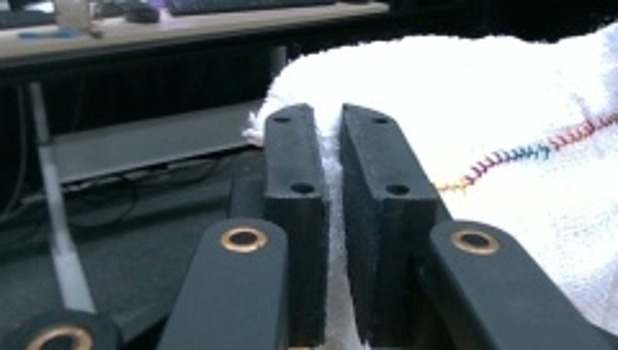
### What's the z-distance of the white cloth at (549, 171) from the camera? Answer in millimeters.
I'd estimate 125 mm.

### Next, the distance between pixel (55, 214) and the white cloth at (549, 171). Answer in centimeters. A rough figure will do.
Roughly 166 cm.

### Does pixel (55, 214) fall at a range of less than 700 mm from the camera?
nope

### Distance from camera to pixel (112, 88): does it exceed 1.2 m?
yep

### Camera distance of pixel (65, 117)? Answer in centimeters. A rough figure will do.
Looks like 178 cm.

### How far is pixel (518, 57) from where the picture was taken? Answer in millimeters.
Close to 148 mm.

